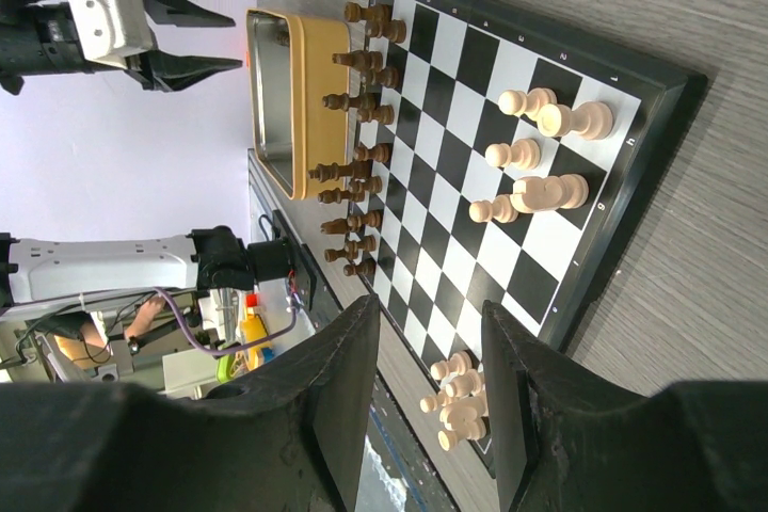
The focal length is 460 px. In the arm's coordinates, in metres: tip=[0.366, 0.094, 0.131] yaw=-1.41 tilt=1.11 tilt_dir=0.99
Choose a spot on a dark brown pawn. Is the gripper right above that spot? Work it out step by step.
Dark brown pawn: pixel (382, 114)
Going straight down, the gripper lands at: (646, 261)
Gap right in the image ≈ -0.216 m
Gap up in the image ≈ 0.076 m
Image right, in the arm's axes = (cos(yaw), sin(yaw)) = (cos(-1.41), sin(-1.41)) = (0.160, -0.987)
Image up, in the arm's axes = (-sin(yaw), cos(yaw)) = (0.987, 0.160)
Move = gap right * image right + gap up * image up = -0.216 * (0.160, -0.987) + 0.076 * (0.987, 0.160) = (0.040, 0.225) m
New position = tip + move = (0.366, 0.094) + (0.040, 0.225) = (0.406, 0.319) m
Length of the move = sqrt(0.040^2 + 0.225^2) = 0.229 m
Lined up (within 0.02 m)? 0.229 >= 0.02, so no
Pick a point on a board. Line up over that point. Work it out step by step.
Board: pixel (532, 264)
Going straight down, the gripper lands at: (646, 261)
Gap right in the image ≈ -0.057 m
Gap up in the image ≈ -0.011 m
Image right, in the arm's axes = (cos(yaw), sin(yaw)) = (cos(-1.41), sin(-1.41)) = (0.160, -0.987)
Image up, in the arm's axes = (-sin(yaw), cos(yaw)) = (0.987, 0.160)
Move = gap right * image right + gap up * image up = -0.057 * (0.160, -0.987) + (-0.011) * (0.987, 0.160) = (-0.020, 0.054) m
New position = tip + move = (0.366, 0.094) + (-0.020, 0.054) = (0.346, 0.148) m
Length of the move = sqrt((-0.020)^2 + 0.054^2) = 0.058 m
Already lined up (within 0.02 m)? 0.058 >= 0.02, so no
